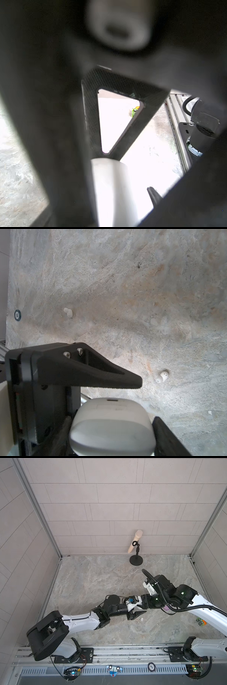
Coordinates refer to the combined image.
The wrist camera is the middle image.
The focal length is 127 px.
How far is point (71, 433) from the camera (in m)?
0.080
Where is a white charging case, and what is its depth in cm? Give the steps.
Location: (111, 433)
Edge pixels: (71, 426), (152, 426)
Apparent size = 152 − 71 = 81 px
Real size ≈ 5.2 cm
Depth = focal length × real size / apparent size = 127 × 5.2 / 81 = 8.2 cm
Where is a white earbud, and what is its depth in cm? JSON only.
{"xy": [162, 376], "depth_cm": 25.2}
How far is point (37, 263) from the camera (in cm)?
41.2
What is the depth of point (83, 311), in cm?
34.3
